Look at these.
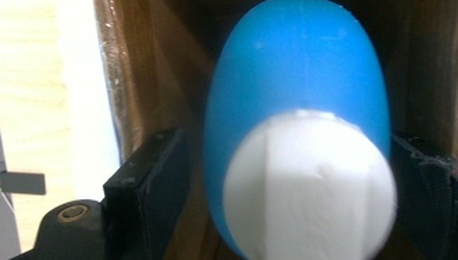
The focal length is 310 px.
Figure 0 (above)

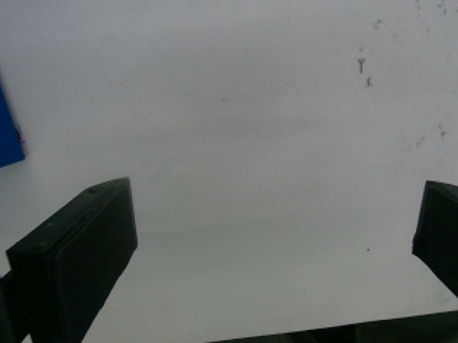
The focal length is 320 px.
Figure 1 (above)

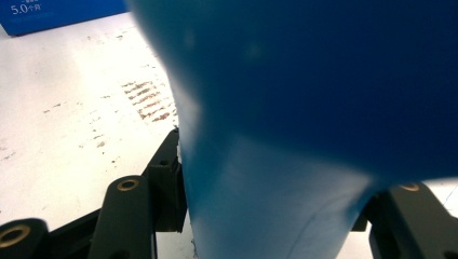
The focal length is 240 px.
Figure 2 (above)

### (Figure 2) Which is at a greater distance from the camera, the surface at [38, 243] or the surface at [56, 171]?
surface at [56, 171]

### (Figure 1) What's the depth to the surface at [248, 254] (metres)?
0.192

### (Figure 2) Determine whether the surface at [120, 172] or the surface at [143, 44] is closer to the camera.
surface at [120, 172]

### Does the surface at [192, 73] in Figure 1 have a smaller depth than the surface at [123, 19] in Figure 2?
Yes.

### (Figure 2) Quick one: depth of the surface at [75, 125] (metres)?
0.207

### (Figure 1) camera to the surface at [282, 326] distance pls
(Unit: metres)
0.206

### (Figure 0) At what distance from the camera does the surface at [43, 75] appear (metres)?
0.290

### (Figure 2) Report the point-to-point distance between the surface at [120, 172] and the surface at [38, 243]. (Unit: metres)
0.128

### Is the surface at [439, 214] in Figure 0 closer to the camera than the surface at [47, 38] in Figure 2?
Yes.

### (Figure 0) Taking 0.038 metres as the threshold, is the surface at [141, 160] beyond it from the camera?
Yes.

